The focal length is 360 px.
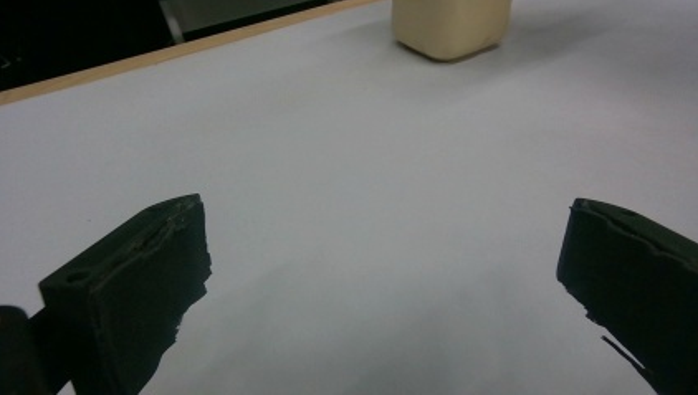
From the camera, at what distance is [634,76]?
0.269m

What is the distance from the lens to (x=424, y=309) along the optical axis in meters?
0.147

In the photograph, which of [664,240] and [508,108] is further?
[508,108]

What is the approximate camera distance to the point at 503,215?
180mm

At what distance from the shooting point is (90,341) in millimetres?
56

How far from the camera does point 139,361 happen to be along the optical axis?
0.064m

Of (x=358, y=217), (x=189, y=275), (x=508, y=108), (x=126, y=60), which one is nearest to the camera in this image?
(x=189, y=275)

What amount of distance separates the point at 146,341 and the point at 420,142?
0.631 ft

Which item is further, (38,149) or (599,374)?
(38,149)

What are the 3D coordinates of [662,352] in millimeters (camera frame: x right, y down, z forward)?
(59, 29, 67)

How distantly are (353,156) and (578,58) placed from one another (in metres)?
0.222

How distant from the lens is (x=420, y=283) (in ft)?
0.512

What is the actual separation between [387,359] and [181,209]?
95 millimetres

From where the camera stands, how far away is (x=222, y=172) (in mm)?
220

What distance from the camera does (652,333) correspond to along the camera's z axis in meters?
0.068

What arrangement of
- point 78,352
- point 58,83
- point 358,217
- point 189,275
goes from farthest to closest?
point 58,83
point 358,217
point 189,275
point 78,352

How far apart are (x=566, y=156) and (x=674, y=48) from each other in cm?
19.4

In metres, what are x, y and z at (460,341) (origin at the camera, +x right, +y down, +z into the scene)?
(0.043, 0.055, 0.137)

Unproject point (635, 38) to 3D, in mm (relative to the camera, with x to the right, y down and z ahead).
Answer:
(254, -140, 314)

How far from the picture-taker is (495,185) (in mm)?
195

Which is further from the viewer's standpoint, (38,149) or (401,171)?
(38,149)

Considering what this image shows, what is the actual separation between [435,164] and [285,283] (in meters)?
0.111

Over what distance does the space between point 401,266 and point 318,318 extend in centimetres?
4.3
